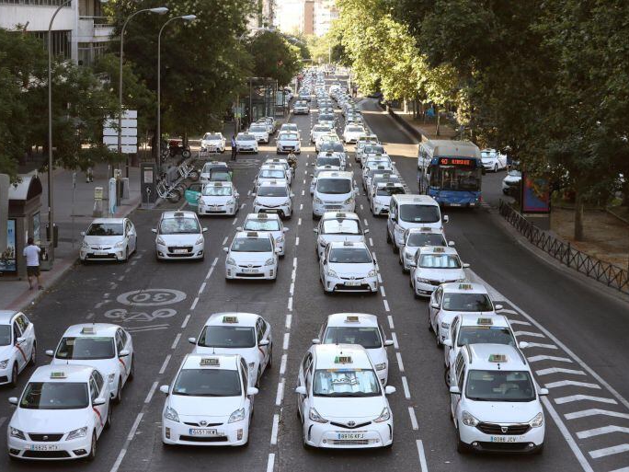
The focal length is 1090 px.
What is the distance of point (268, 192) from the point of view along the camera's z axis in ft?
159

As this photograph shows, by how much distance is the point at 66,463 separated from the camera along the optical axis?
19.3 metres

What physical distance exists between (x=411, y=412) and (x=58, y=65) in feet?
81.5

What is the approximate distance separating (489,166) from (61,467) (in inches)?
2249

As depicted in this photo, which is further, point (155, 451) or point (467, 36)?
point (467, 36)

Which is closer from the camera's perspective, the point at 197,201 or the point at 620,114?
the point at 620,114

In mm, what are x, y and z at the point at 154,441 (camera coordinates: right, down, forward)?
(-3027, 3891, 20555)

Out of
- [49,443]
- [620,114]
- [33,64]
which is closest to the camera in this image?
[49,443]

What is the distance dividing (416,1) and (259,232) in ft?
62.8

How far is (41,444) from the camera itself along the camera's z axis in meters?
18.8

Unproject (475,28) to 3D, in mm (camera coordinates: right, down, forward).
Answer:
(6992, -8965, 47130)

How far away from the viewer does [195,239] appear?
3907cm

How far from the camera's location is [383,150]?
73194mm

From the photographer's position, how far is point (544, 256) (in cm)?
4285

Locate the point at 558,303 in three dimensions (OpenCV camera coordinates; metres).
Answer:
(7.64, 2.10, 34.08)

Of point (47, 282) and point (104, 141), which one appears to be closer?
point (47, 282)

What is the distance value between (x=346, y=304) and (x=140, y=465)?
14173 mm

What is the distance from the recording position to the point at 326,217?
4095 cm

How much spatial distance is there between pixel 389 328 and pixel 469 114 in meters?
36.4

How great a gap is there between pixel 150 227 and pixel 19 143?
29.3 feet

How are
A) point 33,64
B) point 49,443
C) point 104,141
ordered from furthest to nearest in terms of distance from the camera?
1. point 104,141
2. point 33,64
3. point 49,443

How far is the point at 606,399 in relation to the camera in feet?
77.6

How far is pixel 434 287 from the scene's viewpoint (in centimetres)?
3312
